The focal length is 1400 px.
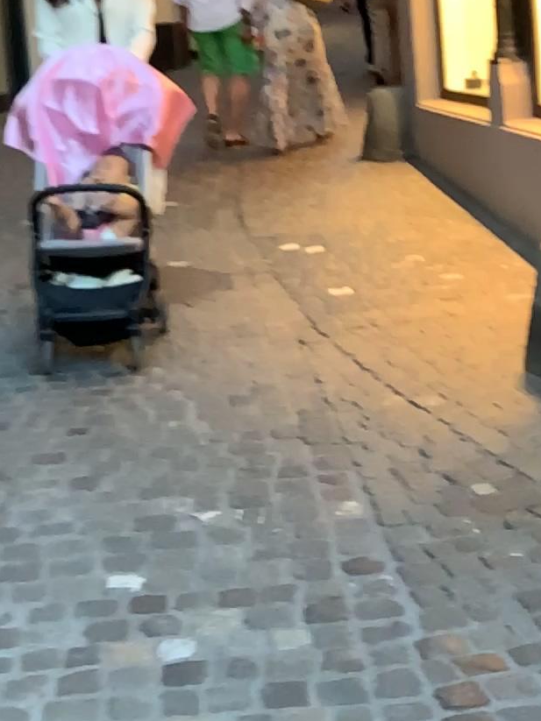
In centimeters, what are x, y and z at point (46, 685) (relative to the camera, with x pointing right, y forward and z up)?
(-42, 277, -61)

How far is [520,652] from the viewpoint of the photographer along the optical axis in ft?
9.18

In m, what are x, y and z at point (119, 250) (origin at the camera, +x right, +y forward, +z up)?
(-0.52, 4.87, 0.38)

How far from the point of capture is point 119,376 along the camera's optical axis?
479 centimetres

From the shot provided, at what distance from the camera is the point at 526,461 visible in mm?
3816

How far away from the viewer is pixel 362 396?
14.6 feet

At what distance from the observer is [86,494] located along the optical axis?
12.3 ft

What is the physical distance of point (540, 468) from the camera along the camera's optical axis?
12.3 ft

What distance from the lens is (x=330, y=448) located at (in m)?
4.02

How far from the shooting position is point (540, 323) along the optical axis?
4.61 metres

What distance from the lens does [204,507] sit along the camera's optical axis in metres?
3.63
